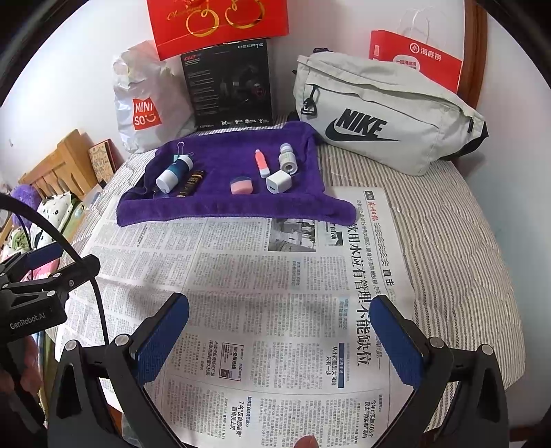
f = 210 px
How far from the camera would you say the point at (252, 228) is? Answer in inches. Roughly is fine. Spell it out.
twelve inches
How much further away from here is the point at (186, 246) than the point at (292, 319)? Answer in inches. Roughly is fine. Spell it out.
three inches
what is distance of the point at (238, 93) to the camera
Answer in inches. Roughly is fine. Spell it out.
sixteen inches
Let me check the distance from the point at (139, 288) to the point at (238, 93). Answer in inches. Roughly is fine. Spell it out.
eighteen inches
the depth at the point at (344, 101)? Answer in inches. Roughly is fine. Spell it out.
thirteen inches
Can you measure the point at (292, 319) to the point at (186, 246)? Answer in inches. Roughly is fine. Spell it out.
seven inches
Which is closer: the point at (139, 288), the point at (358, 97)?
the point at (139, 288)
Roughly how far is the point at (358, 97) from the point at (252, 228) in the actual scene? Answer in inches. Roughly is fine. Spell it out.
twelve inches
